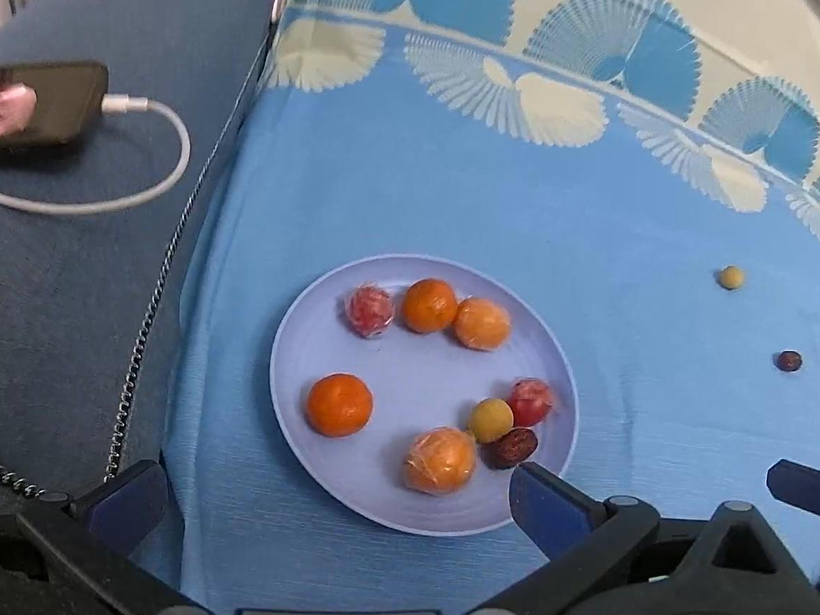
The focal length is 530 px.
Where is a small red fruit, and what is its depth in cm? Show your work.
Pixel: (532, 400)
Endpoints: (525, 378), (538, 423)
Size in pixels = sqrt((538 - 525)**2 + (423 - 378)**2) = 47 px
True size ~ 3.0 cm
Distance = focal length * true size / size in pixels = 530 * 3.0 / 47 = 33.8 cm
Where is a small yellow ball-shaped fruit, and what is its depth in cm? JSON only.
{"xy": [493, 416], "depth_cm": 31.0}
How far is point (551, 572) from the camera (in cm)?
7.1
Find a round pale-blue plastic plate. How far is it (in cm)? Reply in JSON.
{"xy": [426, 381], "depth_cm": 34.0}
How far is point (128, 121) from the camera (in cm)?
25.1
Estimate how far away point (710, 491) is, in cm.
31.7
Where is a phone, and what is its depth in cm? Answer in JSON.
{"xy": [23, 111], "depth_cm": 19.7}
